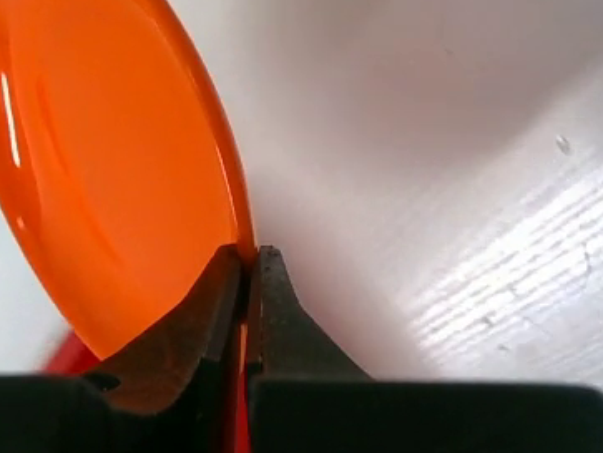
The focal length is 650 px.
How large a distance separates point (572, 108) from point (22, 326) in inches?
17.69

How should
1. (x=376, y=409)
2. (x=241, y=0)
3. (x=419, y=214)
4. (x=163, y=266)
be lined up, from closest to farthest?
(x=376, y=409) < (x=163, y=266) < (x=419, y=214) < (x=241, y=0)

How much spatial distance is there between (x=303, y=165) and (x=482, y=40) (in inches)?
4.15

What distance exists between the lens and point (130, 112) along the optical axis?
178 millimetres

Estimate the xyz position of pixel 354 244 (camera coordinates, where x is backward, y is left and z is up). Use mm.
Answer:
(-312, -25, -8)

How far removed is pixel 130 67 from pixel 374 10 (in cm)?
14.1

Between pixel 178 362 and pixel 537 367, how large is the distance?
22.2cm

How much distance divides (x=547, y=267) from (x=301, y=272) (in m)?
0.123

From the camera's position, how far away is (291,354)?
0.087 meters

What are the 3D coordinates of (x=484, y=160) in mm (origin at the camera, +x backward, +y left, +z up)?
(-264, -73, 27)

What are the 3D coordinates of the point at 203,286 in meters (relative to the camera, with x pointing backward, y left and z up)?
(-0.115, 0.017, -0.010)

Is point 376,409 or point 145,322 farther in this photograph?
point 145,322

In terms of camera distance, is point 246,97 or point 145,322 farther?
point 246,97

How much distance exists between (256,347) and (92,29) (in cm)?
11.9

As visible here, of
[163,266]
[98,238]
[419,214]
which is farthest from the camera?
[419,214]

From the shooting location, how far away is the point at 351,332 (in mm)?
326

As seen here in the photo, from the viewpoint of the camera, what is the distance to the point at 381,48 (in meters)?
0.278

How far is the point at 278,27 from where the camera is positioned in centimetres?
30.6

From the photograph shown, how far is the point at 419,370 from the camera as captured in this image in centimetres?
30.8

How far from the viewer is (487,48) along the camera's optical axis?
9.89 inches

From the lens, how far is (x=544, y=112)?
0.245 m

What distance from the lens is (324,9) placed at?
0.948 ft
